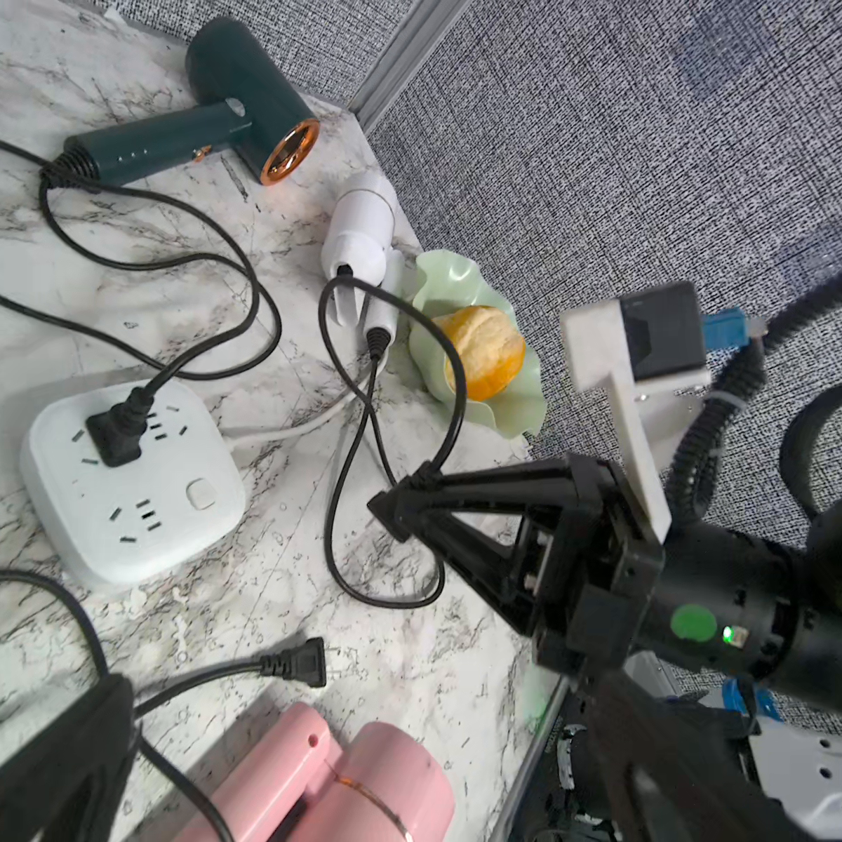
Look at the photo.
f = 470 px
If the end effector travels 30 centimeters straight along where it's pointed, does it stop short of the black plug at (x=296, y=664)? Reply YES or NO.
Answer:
NO.
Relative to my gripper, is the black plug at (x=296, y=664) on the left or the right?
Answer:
Left.
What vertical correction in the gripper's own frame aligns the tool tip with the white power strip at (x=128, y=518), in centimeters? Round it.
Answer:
Down by 6 centimeters.
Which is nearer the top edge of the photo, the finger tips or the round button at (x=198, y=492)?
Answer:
The round button at (x=198, y=492).
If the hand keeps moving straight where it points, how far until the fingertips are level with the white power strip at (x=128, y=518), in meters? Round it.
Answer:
Around 0.13 meters.
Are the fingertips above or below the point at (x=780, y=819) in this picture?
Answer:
Above.
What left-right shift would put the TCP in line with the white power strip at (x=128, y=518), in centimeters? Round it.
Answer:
Left by 11 centimeters.
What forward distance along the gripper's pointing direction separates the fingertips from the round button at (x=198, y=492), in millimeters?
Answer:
Around 158 millimeters.
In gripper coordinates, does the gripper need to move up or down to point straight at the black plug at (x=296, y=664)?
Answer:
Down.
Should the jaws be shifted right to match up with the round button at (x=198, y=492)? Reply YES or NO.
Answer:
NO.
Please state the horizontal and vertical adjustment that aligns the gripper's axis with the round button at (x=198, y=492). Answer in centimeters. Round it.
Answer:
Left by 9 centimeters, then down by 6 centimeters.
